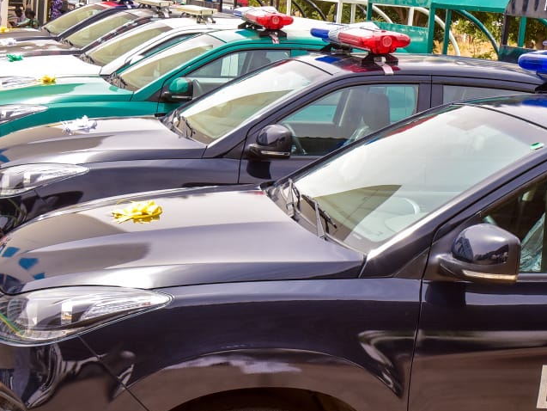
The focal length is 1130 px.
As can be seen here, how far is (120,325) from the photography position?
3453 mm

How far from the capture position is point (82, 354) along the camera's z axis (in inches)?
135

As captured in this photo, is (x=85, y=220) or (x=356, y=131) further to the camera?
(x=356, y=131)

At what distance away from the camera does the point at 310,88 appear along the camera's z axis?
646 centimetres

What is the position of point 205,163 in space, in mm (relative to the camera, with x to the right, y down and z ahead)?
(-384, -235, 6436)

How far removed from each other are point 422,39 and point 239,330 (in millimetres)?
9008

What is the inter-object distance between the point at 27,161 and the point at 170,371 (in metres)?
3.63

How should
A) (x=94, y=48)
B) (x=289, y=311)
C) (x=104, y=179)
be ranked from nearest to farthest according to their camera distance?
(x=289, y=311) < (x=104, y=179) < (x=94, y=48)

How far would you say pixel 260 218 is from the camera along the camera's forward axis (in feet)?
13.9

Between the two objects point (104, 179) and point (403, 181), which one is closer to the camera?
point (403, 181)

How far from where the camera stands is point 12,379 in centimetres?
355

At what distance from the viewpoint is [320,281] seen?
361cm

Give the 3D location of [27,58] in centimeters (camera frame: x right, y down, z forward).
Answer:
(-268, -159, 1242)

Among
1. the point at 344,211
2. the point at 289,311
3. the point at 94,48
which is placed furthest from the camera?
the point at 94,48

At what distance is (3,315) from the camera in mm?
3732

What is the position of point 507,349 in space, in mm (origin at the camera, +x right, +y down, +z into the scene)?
(756, 465, 3638)

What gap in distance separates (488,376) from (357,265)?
55cm

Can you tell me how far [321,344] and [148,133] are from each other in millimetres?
3729

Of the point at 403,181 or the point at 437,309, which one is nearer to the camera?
the point at 437,309

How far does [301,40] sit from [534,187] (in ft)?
17.3

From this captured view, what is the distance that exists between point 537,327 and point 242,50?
549 centimetres

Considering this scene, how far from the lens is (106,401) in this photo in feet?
11.3

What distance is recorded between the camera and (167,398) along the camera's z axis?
135 inches
